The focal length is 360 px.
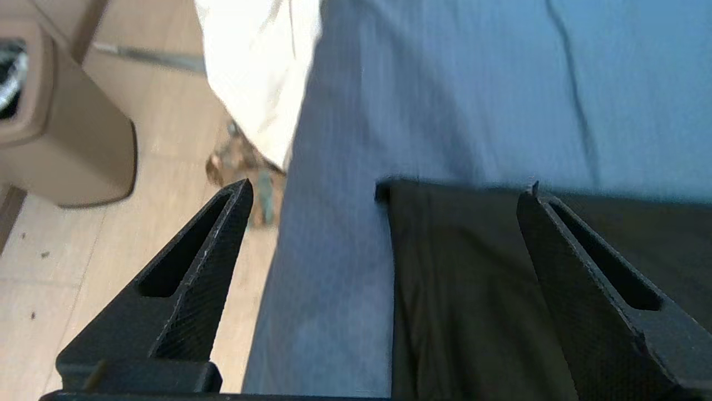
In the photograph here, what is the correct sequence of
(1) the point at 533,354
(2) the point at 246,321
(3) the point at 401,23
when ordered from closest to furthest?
1. (1) the point at 533,354
2. (3) the point at 401,23
3. (2) the point at 246,321

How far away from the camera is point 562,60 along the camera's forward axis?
0.263 metres

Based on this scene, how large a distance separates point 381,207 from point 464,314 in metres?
0.081

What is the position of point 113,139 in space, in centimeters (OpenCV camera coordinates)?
(-55.6, -15.1, 82.6)

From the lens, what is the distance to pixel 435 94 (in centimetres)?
25.2

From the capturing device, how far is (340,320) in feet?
0.697

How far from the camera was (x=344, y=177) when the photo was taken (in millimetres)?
246

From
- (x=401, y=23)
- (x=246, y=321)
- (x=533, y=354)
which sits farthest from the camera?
(x=246, y=321)

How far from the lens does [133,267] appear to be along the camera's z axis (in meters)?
0.831

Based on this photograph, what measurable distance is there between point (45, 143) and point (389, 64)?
2.222 feet

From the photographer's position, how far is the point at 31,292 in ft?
2.617

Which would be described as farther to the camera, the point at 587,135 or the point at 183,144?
the point at 183,144

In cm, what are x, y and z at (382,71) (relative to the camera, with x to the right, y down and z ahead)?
(2.0, -9.9, 26.7)

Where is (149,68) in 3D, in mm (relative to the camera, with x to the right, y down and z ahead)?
(-598, -396, 1045)

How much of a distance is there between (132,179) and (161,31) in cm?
50.6

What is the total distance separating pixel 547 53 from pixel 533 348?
0.676 ft

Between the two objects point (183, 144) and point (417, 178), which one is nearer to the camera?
point (417, 178)

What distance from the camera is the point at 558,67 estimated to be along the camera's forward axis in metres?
0.261

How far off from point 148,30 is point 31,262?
72.8cm

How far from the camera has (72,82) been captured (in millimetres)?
692

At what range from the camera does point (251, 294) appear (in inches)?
33.13

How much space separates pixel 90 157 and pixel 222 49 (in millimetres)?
430

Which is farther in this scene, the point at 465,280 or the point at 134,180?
the point at 134,180
